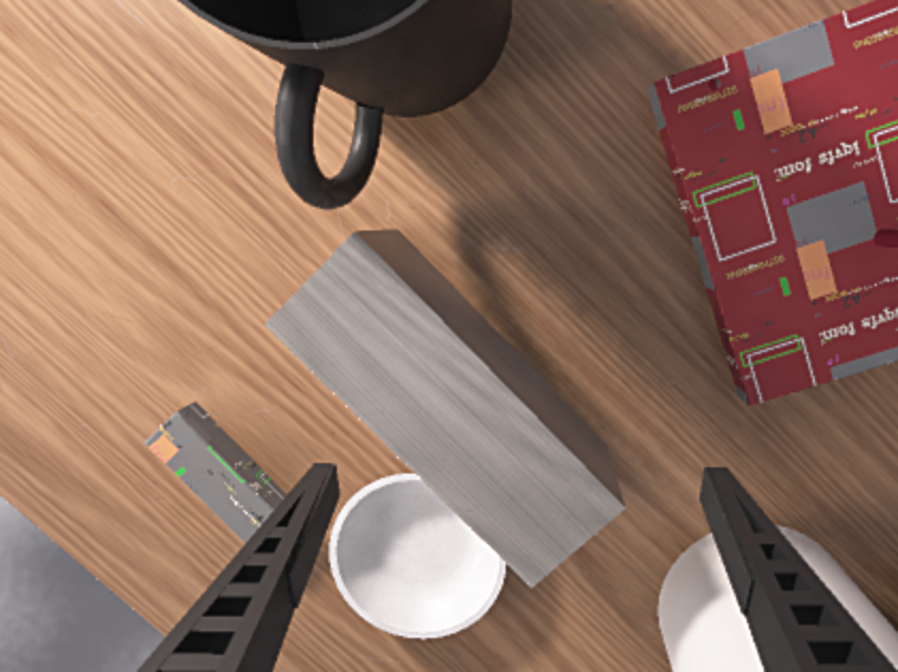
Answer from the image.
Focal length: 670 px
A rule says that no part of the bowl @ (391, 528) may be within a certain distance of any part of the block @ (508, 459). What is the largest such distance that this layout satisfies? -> Approximately 8mm.
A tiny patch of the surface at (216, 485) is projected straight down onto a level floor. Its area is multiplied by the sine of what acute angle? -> Approximately 90 deg.
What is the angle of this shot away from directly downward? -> Approximately 12 deg.
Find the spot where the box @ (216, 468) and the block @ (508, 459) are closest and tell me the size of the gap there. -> Approximately 75mm.
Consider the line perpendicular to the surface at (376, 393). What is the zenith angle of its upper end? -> Approximately 0 deg.
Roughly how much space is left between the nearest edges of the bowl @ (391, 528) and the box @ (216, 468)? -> Approximately 21mm.
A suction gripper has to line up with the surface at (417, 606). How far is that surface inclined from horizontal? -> Approximately 45 deg.
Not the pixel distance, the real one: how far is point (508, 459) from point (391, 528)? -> Approximately 100mm.
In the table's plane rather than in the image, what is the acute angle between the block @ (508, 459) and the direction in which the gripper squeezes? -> Approximately 46 deg.
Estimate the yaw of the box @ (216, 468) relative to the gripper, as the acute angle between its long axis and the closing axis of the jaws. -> Approximately 48 deg.
